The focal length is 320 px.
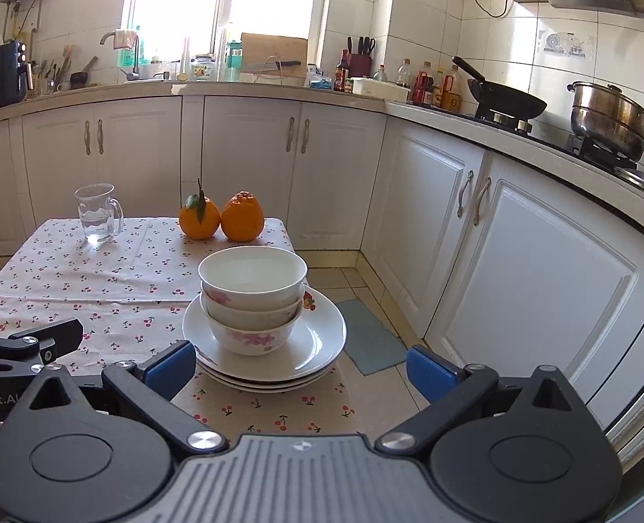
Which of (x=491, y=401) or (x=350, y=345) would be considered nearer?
(x=491, y=401)

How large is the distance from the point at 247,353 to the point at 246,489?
0.297 m

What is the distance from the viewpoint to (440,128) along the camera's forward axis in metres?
0.916

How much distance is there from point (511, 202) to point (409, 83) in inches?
39.79

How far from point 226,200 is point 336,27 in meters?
1.157

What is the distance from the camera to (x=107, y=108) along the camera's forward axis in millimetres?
973

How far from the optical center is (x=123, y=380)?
0.231 ft

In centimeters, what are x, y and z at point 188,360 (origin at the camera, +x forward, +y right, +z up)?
(11.9, -5.3, -4.0)

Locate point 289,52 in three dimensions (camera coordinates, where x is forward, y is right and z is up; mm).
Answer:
(1447, -150, 1088)

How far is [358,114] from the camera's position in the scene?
4.184ft

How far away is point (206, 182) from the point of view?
4.136ft

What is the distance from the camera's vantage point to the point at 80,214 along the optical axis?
0.482m

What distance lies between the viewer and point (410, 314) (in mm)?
1189

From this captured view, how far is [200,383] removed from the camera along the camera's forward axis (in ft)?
1.042

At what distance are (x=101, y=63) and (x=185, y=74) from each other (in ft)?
1.719

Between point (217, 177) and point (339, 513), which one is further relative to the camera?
point (217, 177)

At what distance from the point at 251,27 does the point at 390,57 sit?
2.525ft

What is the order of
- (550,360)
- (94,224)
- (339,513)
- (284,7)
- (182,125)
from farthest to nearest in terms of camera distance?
(284,7) → (182,125) → (550,360) → (94,224) → (339,513)

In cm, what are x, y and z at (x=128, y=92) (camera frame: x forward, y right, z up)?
(94.5, -70.7, 64.1)

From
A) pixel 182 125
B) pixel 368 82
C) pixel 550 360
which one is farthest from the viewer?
pixel 368 82

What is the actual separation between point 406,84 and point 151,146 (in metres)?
1.206

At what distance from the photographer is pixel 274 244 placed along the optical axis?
2.036ft

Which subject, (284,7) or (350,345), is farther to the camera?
(284,7)
